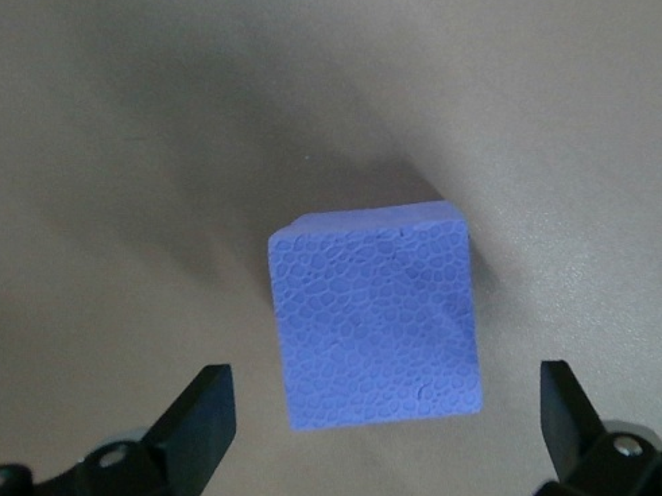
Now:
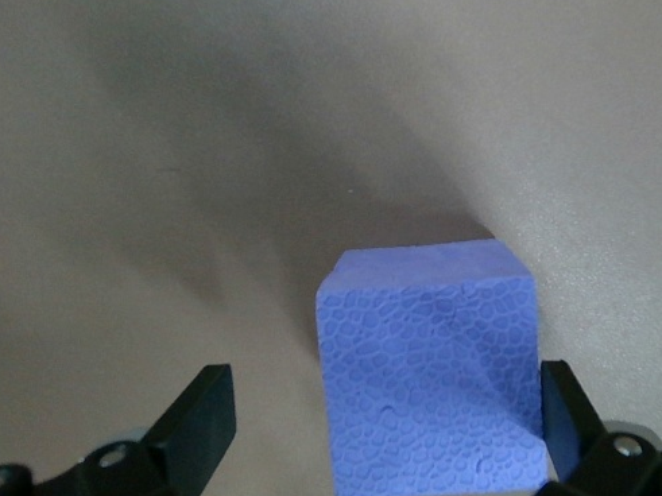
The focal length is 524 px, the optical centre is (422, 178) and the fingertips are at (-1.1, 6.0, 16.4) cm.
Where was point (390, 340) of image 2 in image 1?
[336, 279]
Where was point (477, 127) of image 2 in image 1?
[425, 97]
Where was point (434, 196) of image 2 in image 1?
[386, 161]
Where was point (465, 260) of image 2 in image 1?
[410, 213]
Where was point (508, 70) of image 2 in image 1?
[454, 44]
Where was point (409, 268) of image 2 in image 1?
[357, 220]
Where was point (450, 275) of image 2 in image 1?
[392, 222]
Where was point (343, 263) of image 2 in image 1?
[300, 220]
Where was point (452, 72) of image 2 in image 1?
[401, 45]
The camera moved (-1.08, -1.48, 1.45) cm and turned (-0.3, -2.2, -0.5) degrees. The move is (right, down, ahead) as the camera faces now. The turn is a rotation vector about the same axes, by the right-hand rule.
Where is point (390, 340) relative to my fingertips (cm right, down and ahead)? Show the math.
Match in image 1: (336, 279)
Lens distortion: small
With the camera's turn undone = (336, 279) rotated by (0.3, 2.2, 0.5) degrees = (356, 275)
Shift in y = 275 - 340 = -65 px
Pixels from centre = 275 - 178 = 97 px
Depth = (focal length × move down - pixels from centre × move ahead) / shift = (524 × (-1.48) - 97 × 1.45) / (-65) = (-775.52 - 140.65) / (-65) = -916.17 / (-65) = 14.1 cm
Right of the camera = (x - centre x) × depth / focal length = (390 - 422) × 14.1 / 524 = -0.9 cm
Down from the camera = (y - centre y) × depth / focal length = (340 - 178) × 14.1 / 524 = 4.4 cm
Offset = (right, down, depth) - fingertips = (-0.9, 4.4, 14.1) - (-1.1, 6.0, 16.4) = (0.2, -1.6, -2.3) cm
Between the fingers? no
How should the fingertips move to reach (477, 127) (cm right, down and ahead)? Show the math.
Match in image 1: (425, 97)
Lens distortion: small
With the camera's turn undone = (425, 97) rotated by (0.3, 2.2, 0.5) degrees = (446, 94)
Shift in y = 94 - 127 = -33 px
Pixels from centre = 94 - 178 = -84 px
Depth = (focal length × move down - pixels from centre × move ahead) / shift = (524 × (-1.48) - (-84) × 1.45) / (-33) = (-775.52 - (-121.8)) / (-33) = -653.72 / (-33) = 19.8 cm
Right of the camera = (x - centre x) × depth / focal length = (477 - 422) × 19.8 / 524 = 2.1 cm
Down from the camera = (y - centre y) × depth / focal length = (127 - 178) × 19.8 / 524 = -1.9 cm
Offset = (right, down, depth) - fingertips = (2.1, -1.9, 19.8) - (-1.1, 6.0, 16.4) = (3.2, -7.9, 3.4) cm
Between the fingers? no
